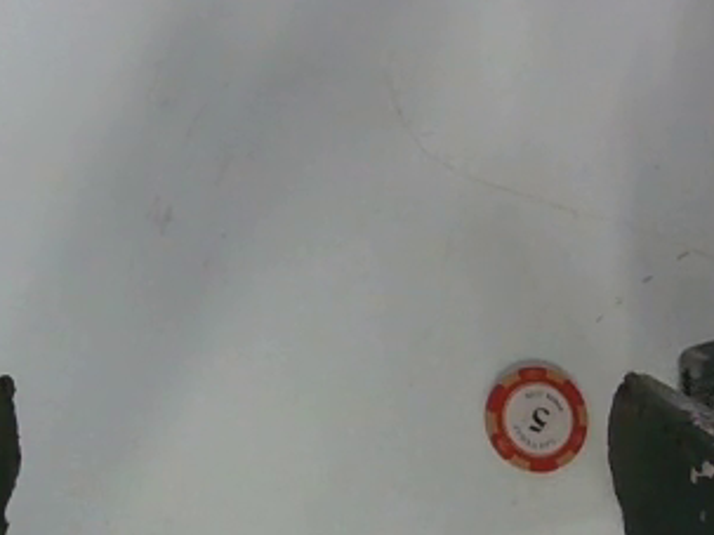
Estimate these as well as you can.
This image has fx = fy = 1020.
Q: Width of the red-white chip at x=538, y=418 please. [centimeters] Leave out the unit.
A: 4.0
